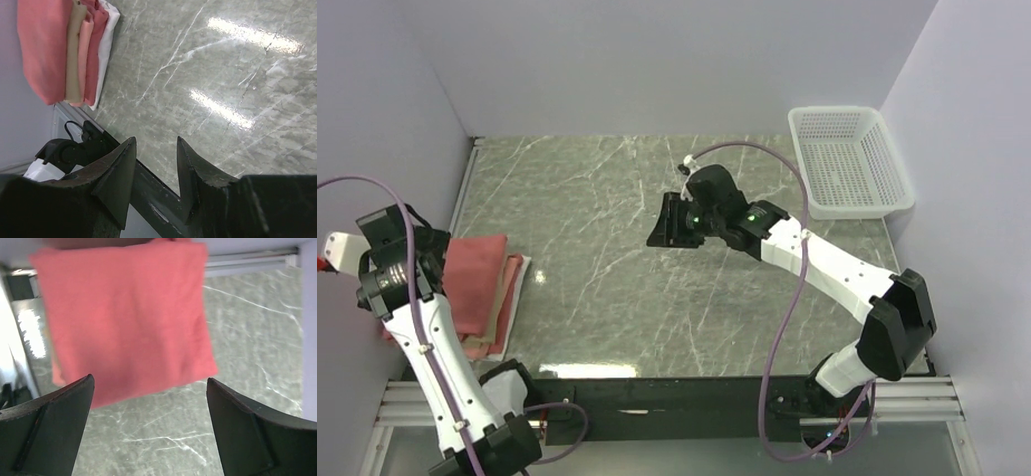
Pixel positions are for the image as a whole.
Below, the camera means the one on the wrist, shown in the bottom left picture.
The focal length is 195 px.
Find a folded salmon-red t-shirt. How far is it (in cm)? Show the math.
Location: (124, 313)
Edge pixels: (48, 325), (205, 311)
Apparent span = sqrt((205 - 48)**2 + (325 - 311)**2) = 158 px
Real span ~ 23.3 cm
Depth = focal length * real span / apparent span = 195 * 23.3 / 158 = 28.8 cm
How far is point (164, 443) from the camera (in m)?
0.45
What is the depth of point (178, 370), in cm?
31.9
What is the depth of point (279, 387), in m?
0.58
